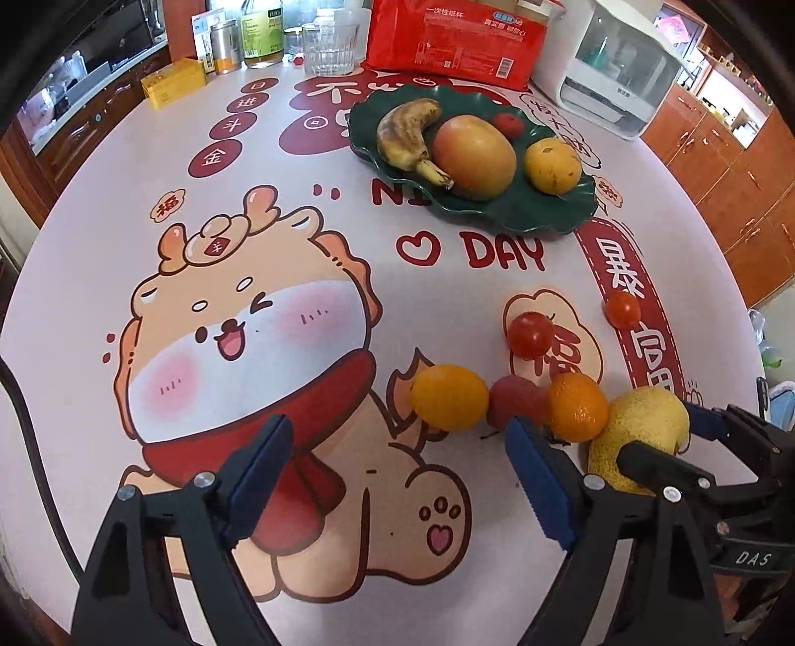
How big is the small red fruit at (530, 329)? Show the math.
Physical span ≈ 2.7 cm
Opposite edges: (530, 311), (530, 360)
Span in the image = 360 - 311 = 49 px
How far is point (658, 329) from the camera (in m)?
0.20
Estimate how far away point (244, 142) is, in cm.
22.4
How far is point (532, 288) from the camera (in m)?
0.19
